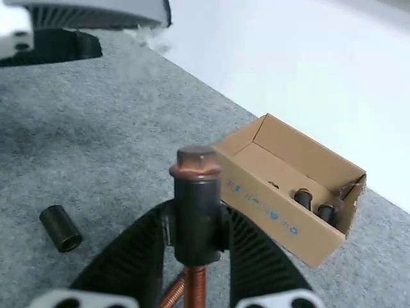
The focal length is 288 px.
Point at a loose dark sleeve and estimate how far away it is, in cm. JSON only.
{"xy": [59, 228], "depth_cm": 21.1}
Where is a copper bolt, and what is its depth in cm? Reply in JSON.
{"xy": [197, 162], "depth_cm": 11.0}
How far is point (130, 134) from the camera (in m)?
0.350
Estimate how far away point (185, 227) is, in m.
0.112
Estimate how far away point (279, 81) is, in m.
0.470
